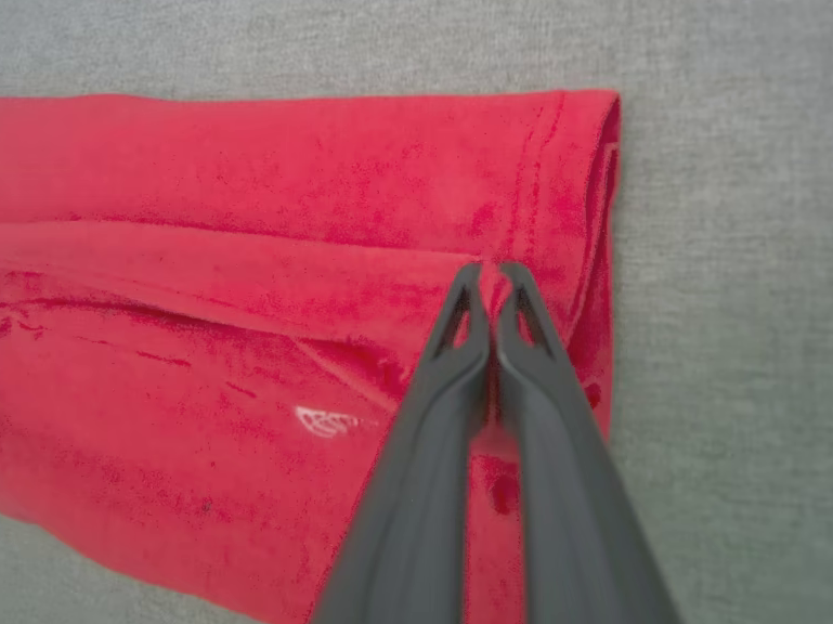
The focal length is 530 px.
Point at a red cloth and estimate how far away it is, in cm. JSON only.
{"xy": [134, 366], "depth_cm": 16.8}
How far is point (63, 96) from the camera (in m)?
0.213
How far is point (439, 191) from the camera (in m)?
0.139
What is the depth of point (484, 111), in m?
0.139
